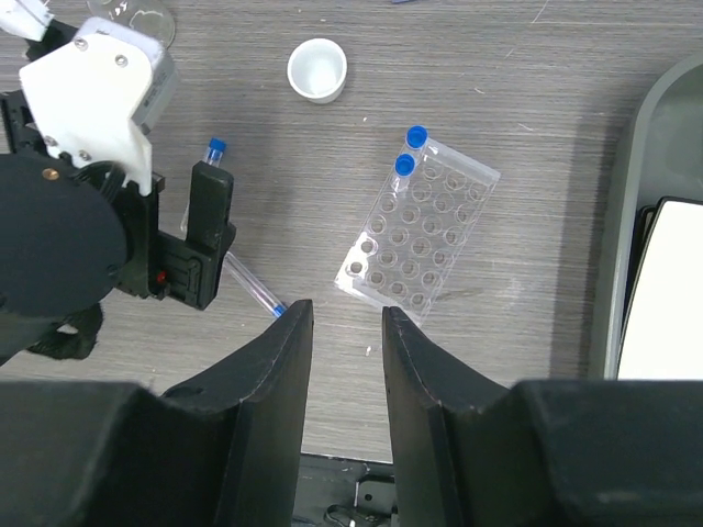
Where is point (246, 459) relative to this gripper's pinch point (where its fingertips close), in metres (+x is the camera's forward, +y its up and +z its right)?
(-0.091, -0.009, -0.012)

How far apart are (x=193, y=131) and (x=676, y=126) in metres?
0.396

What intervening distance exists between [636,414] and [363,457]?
0.370 meters

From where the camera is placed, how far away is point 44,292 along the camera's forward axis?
0.461 feet

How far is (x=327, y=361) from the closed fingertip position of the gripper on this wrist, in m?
0.229

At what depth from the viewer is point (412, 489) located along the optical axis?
0.076 meters

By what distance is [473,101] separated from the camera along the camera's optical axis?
0.350 m

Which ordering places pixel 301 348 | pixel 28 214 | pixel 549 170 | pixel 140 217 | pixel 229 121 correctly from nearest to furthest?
pixel 301 348 < pixel 28 214 < pixel 140 217 < pixel 549 170 < pixel 229 121

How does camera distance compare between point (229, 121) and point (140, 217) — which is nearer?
point (140, 217)

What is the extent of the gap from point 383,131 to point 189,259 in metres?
0.190

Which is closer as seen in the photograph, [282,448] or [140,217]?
[282,448]

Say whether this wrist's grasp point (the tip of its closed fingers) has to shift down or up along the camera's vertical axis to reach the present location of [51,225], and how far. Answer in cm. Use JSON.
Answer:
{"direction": "up", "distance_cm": 3.1}

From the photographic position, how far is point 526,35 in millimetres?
345

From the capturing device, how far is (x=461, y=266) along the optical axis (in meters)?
0.355

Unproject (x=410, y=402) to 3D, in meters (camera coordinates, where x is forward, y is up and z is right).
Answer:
(0.076, -0.025, 0.010)

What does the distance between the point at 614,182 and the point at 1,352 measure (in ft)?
1.226

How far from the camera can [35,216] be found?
0.142 metres

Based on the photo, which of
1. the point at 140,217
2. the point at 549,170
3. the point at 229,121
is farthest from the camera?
the point at 229,121

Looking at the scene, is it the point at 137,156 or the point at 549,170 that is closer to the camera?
the point at 137,156

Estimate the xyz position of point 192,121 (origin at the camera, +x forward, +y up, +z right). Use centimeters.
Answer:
(37.1, 12.3, -13.9)

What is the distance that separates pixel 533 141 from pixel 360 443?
0.951ft

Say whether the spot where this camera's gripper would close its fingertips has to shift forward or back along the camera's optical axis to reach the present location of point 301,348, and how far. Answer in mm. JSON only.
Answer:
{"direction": "back", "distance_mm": 32}

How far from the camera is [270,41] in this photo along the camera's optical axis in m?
0.363

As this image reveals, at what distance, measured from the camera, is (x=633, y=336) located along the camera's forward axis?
309 mm

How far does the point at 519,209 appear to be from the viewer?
34.9cm

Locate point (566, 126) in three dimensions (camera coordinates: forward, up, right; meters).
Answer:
(0.344, 0.110, 0.172)

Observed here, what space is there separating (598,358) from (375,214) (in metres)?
0.199
